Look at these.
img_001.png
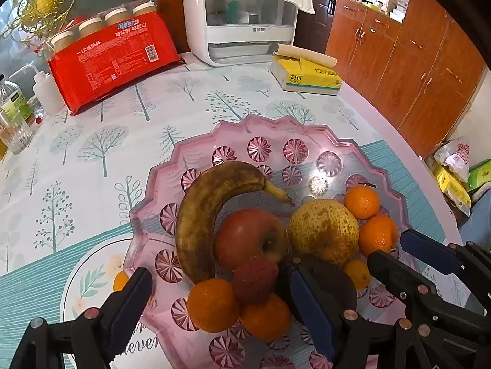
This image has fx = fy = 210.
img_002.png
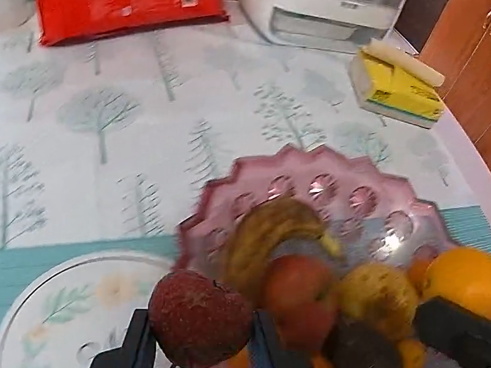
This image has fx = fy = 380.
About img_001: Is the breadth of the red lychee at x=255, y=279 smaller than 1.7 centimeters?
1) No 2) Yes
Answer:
1)
